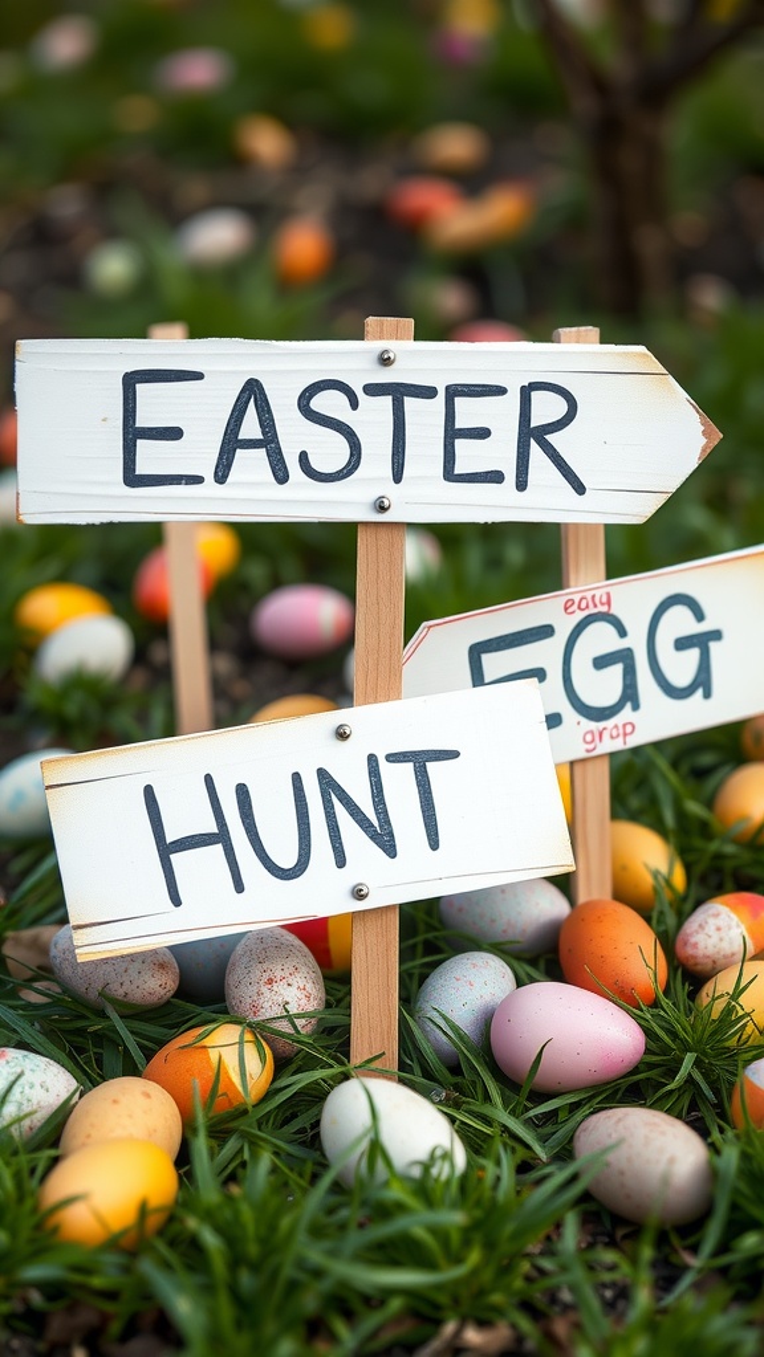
How far away does the yellow egg near (109, 1193) sit from the point where this was shot?
Answer:
655 mm or so.
Before I go further, how long is the painted egg near (563, 1036)?
Answer:
I'd say 58 mm.
open gripper how much for the pink egg near (303, 622)?
Answer:
40 mm
Is it the easter sign near (348, 432) or the pink egg near (303, 622) that's closer to the camera?
Answer:
The easter sign is the nearer one.
